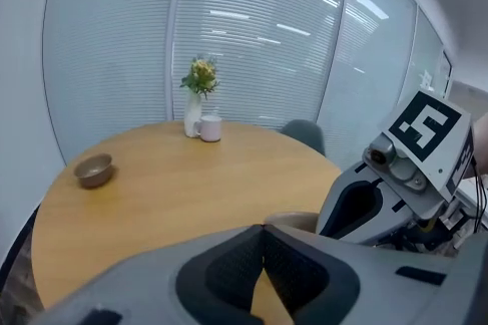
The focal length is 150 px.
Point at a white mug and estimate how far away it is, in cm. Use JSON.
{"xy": [207, 128], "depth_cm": 57.1}
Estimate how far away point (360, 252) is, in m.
0.055
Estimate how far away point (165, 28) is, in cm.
63.1
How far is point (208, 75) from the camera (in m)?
0.487
